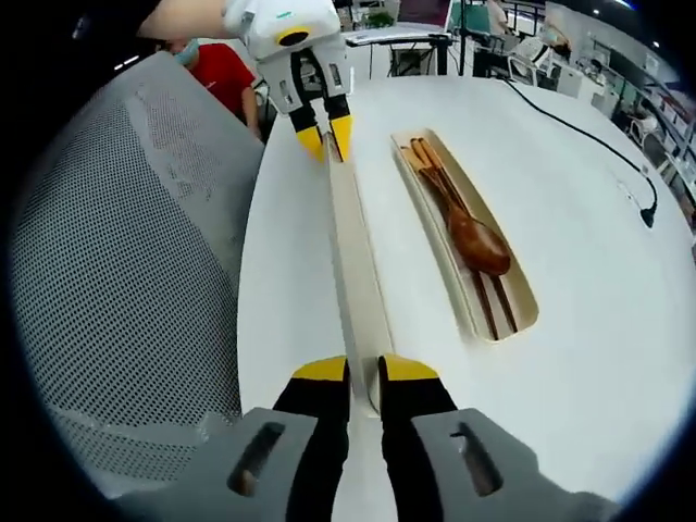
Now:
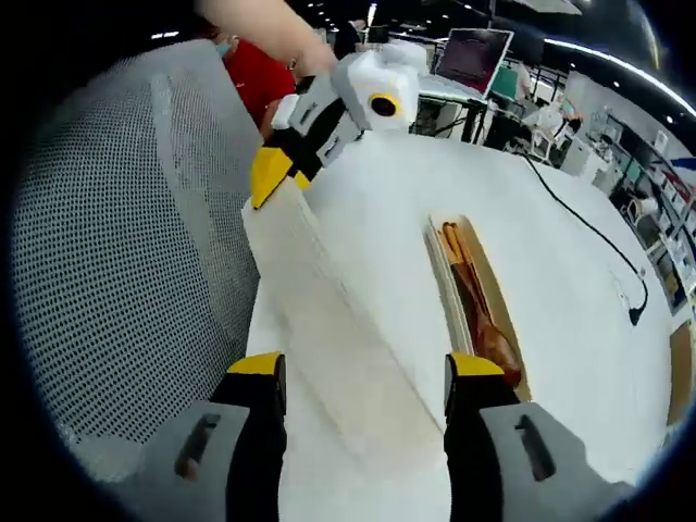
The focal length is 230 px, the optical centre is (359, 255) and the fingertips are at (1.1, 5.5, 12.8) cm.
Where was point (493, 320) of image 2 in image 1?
[471, 213]
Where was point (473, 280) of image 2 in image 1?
[445, 180]
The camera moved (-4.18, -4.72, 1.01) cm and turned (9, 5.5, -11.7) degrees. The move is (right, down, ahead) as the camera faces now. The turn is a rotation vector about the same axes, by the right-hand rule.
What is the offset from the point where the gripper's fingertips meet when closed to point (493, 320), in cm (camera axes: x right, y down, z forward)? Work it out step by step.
In image 1: (471, 213)
Lens distortion: too large to triangulate
Depth ~ 18.4 cm
Right of the camera ~ 12.5 cm
Down from the camera ~ 6.1 cm
From the fingertips = (right, down, depth) - fingertips = (12.5, 6.1, 18.4) - (1.1, 5.5, 12.8) = (11.4, 0.6, 5.6) cm
Is that point where the fingertips would close? no
